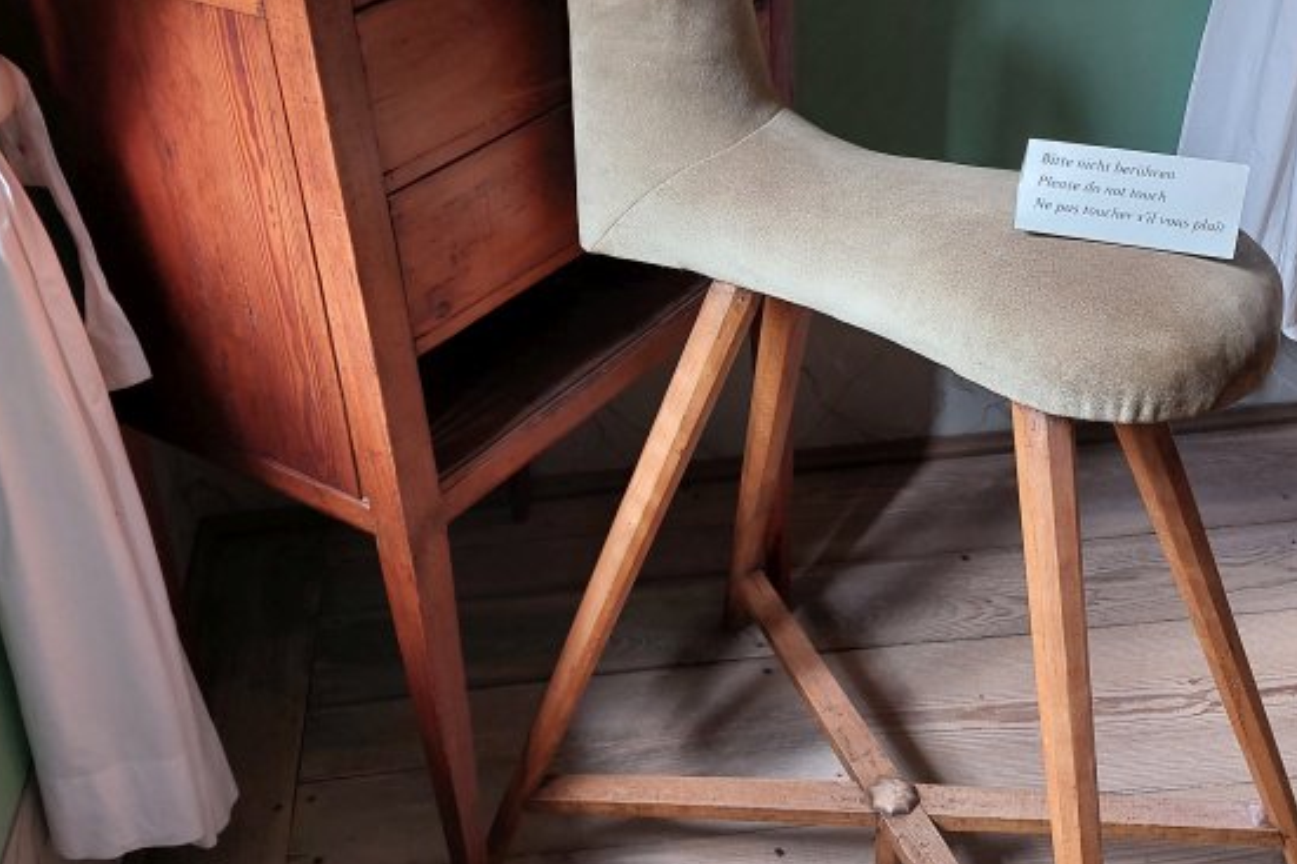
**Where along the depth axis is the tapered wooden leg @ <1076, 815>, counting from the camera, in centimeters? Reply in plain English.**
Measured from the camera, the tapered wooden leg @ <1076, 815> is 163.8 centimeters away.

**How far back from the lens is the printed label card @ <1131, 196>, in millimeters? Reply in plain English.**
Along the camera's viewing axis, the printed label card @ <1131, 196> is 1584 millimeters out.

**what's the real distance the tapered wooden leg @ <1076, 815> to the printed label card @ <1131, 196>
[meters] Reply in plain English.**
The real-world distance between the tapered wooden leg @ <1076, 815> and the printed label card @ <1131, 196> is approximately 0.428 meters.

